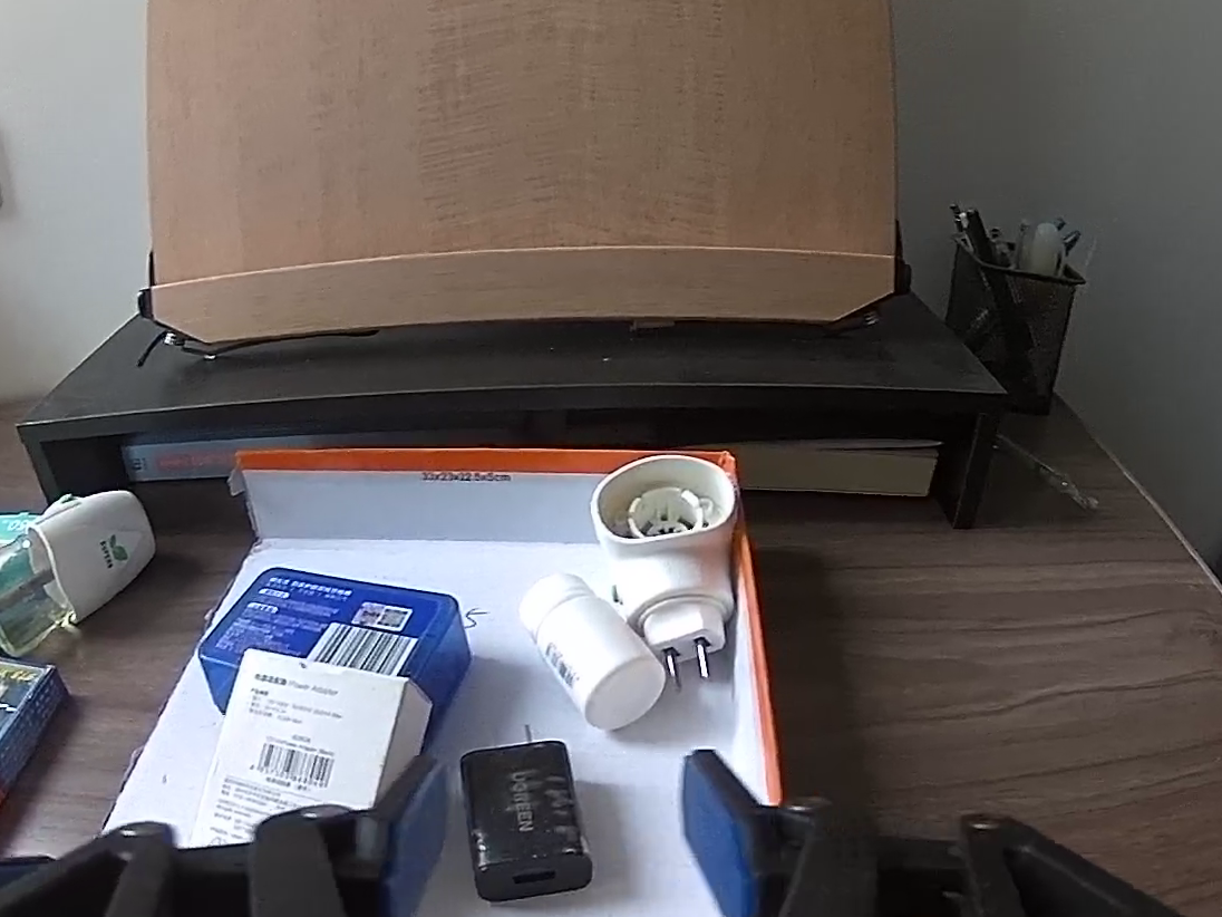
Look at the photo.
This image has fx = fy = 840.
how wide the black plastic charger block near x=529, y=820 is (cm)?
3.4 cm, roughly.

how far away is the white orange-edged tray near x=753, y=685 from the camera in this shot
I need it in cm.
It's roughly 25.4 cm from the lens.

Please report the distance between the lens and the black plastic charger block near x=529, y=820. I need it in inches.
9.6 in, roughly.

